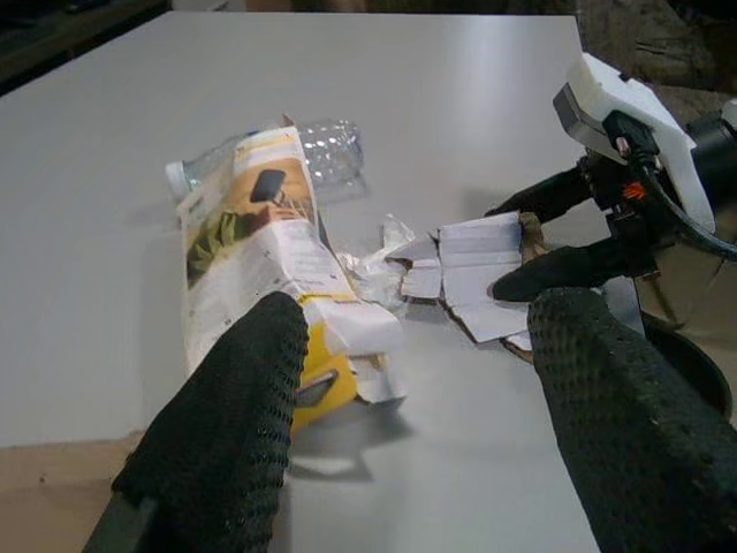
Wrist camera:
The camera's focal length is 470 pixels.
Taking 30 centimeters as the threshold, is pixel (395, 457) beyond it from the camera?
A. Yes
B. No
=> B. No
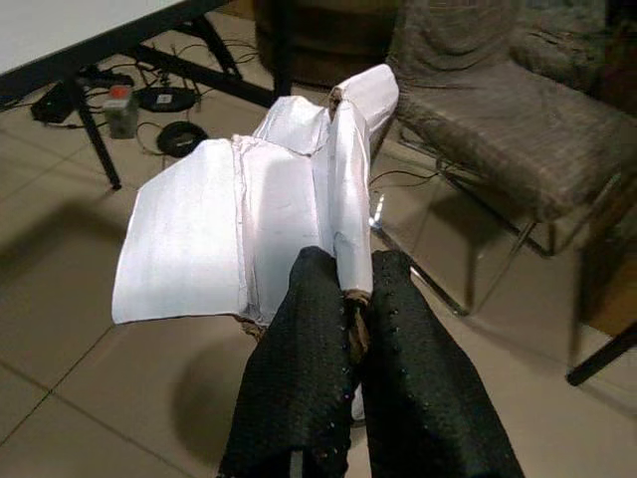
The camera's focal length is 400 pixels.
Taking 9 centimeters as the threshold, is pixel (196, 184) beyond it from the camera?
A. No
B. Yes
=> B. Yes
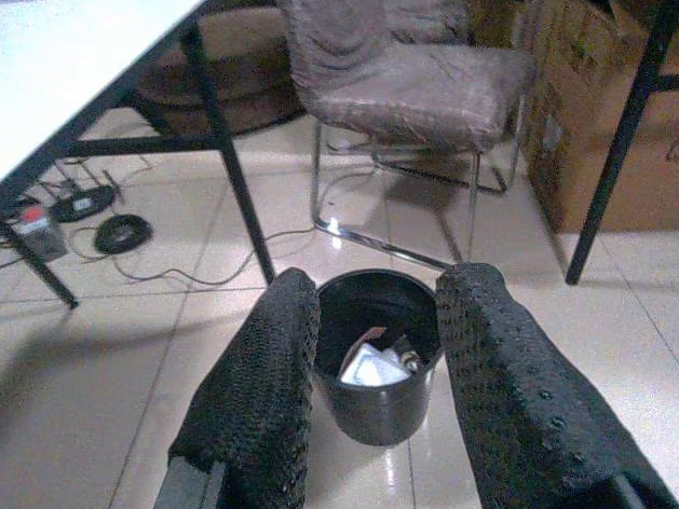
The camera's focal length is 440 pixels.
Taking 30 centimeters as the threshold, is pixel (637, 115) beyond it from the camera?
A. No
B. Yes
=> B. Yes
